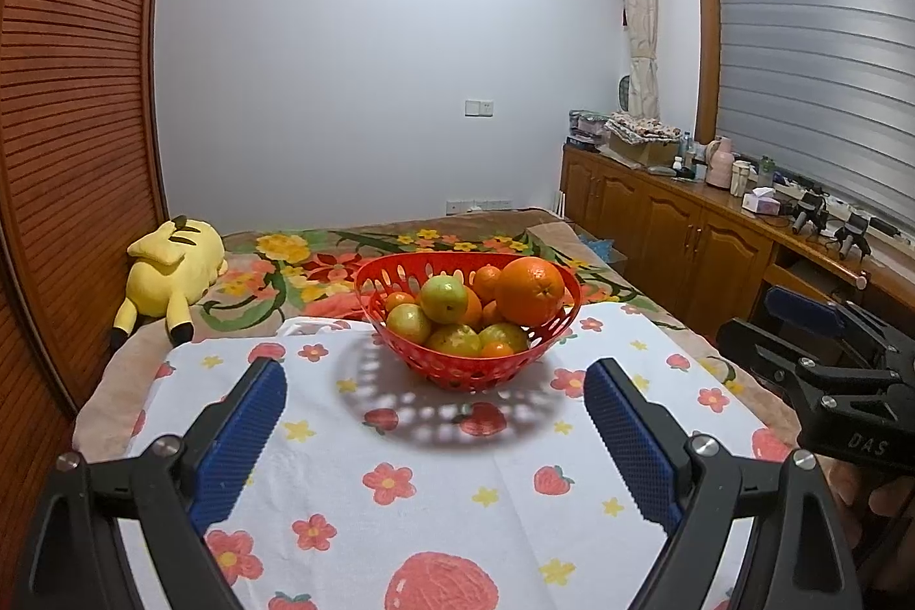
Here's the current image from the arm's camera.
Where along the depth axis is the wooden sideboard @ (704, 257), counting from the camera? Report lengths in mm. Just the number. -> 1374
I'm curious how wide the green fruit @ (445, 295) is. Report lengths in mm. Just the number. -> 51
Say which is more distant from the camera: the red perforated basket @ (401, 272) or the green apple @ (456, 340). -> red perforated basket
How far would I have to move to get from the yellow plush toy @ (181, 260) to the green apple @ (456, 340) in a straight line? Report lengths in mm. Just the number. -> 848
